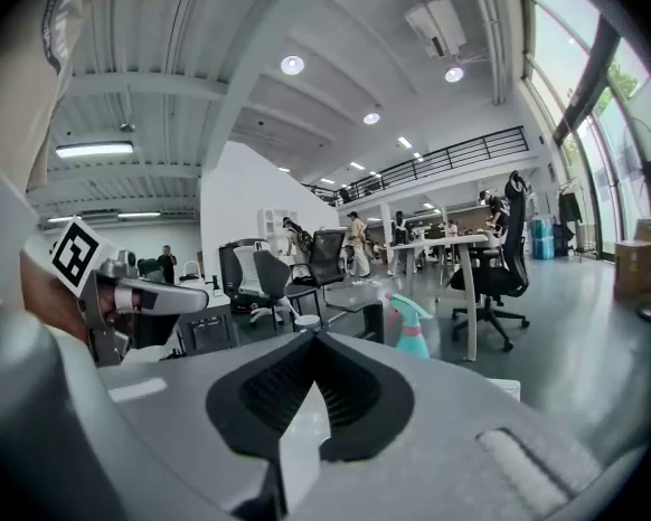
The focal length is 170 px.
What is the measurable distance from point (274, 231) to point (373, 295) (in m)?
2.496

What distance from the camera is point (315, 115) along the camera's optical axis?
4875 millimetres

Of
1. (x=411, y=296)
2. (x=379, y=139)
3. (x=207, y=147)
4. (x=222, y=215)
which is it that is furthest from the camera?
(x=379, y=139)

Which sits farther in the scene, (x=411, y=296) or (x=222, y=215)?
(x=222, y=215)

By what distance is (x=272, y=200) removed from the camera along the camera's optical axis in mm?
3747

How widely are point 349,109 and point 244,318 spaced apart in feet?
22.461

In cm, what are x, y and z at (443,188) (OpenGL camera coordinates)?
(368.9, 218.8, -448.7)

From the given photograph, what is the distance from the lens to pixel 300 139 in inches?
234.70

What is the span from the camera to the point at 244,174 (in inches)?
127.55

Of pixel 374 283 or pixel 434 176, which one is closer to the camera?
pixel 374 283

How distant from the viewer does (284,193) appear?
400.7 centimetres

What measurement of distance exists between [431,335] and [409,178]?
595.5 cm

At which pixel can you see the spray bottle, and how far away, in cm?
[412, 328], 27.0 cm

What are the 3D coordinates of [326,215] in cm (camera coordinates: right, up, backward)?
(2.3, 135.4, -497.7)

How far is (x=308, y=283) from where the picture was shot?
5.950 ft

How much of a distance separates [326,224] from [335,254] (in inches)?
125.25

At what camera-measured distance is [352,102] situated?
4.379 m

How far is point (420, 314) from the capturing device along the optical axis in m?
0.267
